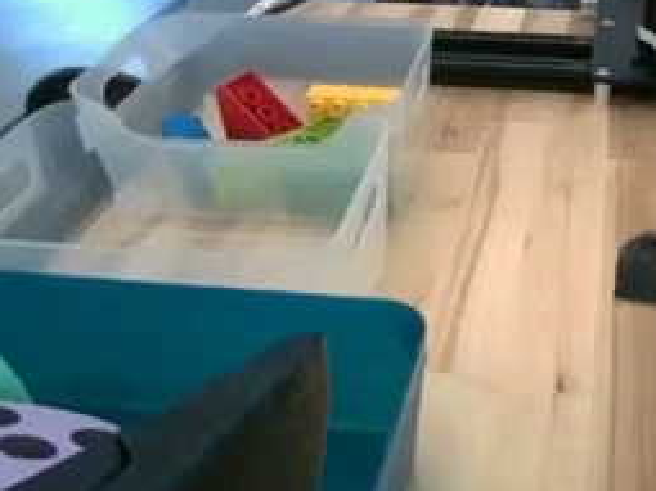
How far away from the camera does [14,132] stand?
48.1 cm

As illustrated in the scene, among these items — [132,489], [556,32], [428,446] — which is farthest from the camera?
[556,32]

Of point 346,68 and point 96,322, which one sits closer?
point 96,322

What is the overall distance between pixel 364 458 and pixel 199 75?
1.190ft

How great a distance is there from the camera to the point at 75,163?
524 mm

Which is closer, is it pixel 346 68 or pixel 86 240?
pixel 86 240

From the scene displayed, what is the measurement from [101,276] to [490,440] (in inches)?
7.44

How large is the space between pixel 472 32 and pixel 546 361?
388mm

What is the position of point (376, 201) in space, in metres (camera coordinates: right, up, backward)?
(0.027, 0.022, -0.430)

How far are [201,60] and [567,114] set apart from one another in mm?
270

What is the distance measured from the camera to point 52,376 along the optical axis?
401 mm

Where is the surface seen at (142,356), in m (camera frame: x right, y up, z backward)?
(-0.076, -0.047, -0.380)

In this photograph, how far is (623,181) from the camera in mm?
516

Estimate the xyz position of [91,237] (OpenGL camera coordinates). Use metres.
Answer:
(-0.133, 0.005, -0.519)

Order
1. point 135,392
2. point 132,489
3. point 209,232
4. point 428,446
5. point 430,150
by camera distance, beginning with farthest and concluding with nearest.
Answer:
point 430,150, point 209,232, point 135,392, point 428,446, point 132,489

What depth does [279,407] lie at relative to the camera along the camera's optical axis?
89 mm

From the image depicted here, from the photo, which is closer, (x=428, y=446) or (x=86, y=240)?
(x=428, y=446)

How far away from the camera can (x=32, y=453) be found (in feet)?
0.86

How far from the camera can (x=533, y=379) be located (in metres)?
0.38

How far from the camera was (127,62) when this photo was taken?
0.58 m

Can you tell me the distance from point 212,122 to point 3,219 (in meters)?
0.17

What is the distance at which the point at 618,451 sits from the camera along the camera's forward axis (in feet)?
1.11
